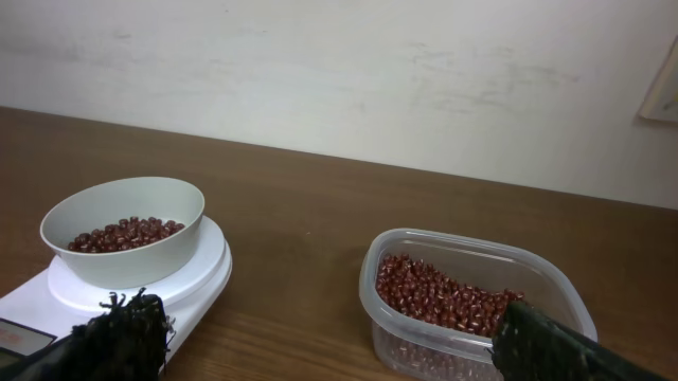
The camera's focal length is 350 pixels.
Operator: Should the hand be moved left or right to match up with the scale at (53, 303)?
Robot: Pretty sure it's left.
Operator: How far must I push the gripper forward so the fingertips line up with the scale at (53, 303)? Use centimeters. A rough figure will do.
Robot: About 14 centimeters, forward only.
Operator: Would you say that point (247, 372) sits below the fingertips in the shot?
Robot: Yes.
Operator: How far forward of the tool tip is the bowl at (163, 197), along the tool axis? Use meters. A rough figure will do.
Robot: Estimated 0.23 meters.
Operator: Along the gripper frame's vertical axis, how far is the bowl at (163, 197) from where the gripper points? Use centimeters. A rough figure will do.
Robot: In the gripper's own frame, the vertical correction needed to align with the bowl at (163, 197) is 8 centimeters down.
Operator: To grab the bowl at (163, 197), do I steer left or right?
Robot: Pretty sure it's left.
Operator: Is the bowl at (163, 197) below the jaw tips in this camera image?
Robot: No.
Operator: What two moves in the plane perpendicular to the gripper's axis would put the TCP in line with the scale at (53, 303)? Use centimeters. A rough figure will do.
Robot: Go 23 centimeters to the left and 13 centimeters down.
